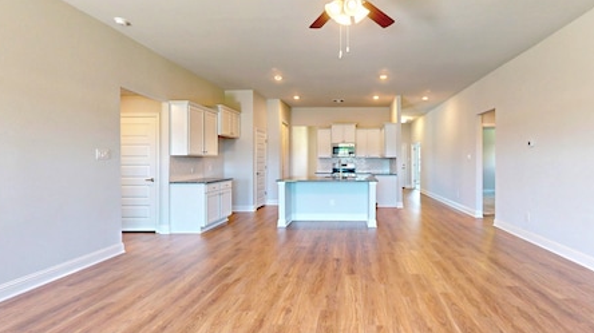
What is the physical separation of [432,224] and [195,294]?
4.22 metres

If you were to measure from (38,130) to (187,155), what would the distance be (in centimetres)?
240

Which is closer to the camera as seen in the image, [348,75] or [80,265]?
[80,265]

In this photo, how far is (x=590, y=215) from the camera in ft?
9.45

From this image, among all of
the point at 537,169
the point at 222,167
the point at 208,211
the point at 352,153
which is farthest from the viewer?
the point at 352,153

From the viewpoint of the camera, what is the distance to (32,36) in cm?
335

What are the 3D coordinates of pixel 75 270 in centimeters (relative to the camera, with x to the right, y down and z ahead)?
(-229, 110, 376)

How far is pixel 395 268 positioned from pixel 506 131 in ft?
10.6

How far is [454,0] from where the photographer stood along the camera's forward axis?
2.82 m

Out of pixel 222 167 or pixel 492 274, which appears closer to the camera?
pixel 492 274

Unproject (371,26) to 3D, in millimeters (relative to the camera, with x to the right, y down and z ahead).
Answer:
(920, -1693, 3574)

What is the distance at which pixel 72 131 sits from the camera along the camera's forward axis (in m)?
3.75

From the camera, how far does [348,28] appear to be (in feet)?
12.0

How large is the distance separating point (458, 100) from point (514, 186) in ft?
9.97

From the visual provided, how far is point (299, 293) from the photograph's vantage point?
2.83 metres

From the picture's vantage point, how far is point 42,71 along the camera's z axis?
135 inches

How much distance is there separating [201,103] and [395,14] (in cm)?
430

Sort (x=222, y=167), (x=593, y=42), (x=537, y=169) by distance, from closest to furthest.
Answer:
(x=593, y=42) < (x=537, y=169) < (x=222, y=167)

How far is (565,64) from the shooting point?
323 cm

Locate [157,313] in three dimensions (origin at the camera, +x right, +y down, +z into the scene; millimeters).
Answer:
(-1053, 1151, 2669)

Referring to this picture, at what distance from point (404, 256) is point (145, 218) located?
4308mm

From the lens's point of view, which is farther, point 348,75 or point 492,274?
point 348,75

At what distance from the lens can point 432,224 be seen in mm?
5436
